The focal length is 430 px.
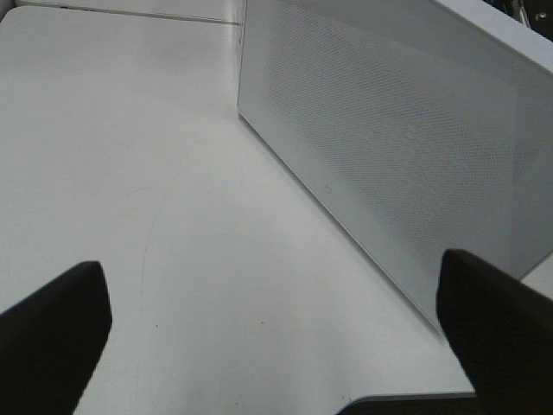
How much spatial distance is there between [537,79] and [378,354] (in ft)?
0.807

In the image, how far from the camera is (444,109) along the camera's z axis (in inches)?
11.27

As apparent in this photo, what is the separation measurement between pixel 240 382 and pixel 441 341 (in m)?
0.180

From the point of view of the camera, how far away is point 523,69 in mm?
235

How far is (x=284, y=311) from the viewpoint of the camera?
1.249 feet

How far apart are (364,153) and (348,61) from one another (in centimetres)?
7.8

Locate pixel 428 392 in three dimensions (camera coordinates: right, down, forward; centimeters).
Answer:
(12.4, 16.6, 34.9)

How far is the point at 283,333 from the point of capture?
36.8cm

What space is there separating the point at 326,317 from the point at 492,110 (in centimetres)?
22.0

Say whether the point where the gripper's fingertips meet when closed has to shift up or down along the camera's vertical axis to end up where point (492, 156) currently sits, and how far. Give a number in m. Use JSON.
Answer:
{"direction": "up", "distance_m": 0.052}

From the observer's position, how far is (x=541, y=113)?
236 millimetres

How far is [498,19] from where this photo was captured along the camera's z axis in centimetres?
25.5

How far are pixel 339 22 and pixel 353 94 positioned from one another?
2.26 inches

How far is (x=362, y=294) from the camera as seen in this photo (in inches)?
15.76

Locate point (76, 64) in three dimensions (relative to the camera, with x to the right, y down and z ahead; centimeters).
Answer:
(-27.1, -16.9, 58.7)

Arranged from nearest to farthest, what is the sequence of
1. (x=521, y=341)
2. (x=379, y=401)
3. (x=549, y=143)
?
(x=521, y=341), (x=549, y=143), (x=379, y=401)

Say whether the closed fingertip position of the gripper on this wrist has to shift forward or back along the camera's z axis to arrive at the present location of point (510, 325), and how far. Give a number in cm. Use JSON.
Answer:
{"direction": "back", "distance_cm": 3.1}

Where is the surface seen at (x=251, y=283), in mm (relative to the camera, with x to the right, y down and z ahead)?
(-21, 88, 396)

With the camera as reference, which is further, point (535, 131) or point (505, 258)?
point (505, 258)

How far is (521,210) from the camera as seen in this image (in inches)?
10.49

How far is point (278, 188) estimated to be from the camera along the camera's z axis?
1.557ft

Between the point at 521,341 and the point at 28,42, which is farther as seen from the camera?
the point at 28,42

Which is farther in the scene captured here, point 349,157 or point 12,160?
point 12,160

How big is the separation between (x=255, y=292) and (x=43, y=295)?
304 mm

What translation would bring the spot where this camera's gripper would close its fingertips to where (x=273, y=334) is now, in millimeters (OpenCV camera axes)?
(-1, 93, 246)

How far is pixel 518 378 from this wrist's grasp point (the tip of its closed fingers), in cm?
6.0

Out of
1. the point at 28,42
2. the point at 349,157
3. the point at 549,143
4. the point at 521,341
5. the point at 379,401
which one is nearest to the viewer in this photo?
the point at 521,341
